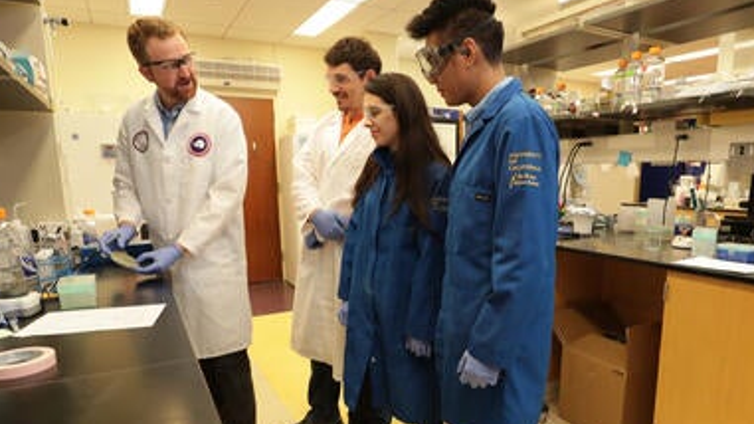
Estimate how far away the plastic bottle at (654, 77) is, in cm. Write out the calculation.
Endpoints: (656, 45), (650, 101)
Physical size ≈ 27.6 cm
Size in pixels = √((656 − 650)² + (101 − 45)²) = 56 px
Focal length ≈ 510 px
Distance = focal length × physical size / size in pixels = 510 × 27.6 / 56 = 251.4 cm
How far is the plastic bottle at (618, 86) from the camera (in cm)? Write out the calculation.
Endpoints: (623, 58), (619, 109)
Physical size ≈ 26.5 cm
Size in pixels = √((623 − 619)² + (109 − 58)²) = 51 px
Distance = focal length × physical size / size in pixels = 510 × 26.5 / 51 = 265.0 cm
